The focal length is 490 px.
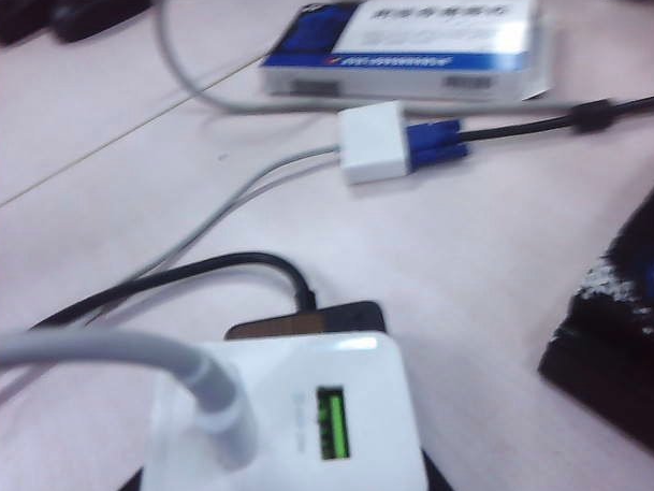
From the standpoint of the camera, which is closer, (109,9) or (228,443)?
(228,443)

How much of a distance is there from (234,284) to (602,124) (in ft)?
0.762

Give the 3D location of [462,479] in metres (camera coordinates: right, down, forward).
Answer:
(0.052, 0.090, 0.188)

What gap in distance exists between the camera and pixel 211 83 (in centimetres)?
41.3

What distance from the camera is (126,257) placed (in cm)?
30.1

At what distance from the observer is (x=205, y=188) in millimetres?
328

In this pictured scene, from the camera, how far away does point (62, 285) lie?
0.297 metres

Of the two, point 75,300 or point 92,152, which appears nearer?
point 75,300

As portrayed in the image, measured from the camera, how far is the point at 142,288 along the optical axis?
0.895 feet

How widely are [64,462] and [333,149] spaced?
22.5 cm

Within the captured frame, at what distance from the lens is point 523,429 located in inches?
7.65

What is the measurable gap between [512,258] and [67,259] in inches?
10.42

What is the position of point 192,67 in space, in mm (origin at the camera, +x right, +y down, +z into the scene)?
(-119, -158, 436)

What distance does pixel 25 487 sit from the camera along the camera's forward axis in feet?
0.728

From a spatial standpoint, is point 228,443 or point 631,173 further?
point 631,173

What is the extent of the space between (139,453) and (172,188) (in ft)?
0.575

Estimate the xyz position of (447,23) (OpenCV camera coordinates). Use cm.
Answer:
(8.7, -16.1, 35.3)

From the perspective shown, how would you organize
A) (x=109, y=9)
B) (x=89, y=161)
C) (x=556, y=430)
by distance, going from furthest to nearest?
1. (x=109, y=9)
2. (x=89, y=161)
3. (x=556, y=430)

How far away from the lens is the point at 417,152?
29.2 cm

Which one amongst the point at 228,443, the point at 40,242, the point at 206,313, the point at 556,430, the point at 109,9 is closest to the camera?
the point at 228,443

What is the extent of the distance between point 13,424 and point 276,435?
227mm

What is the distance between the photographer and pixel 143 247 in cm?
30.4

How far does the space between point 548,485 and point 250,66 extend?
0.369 metres
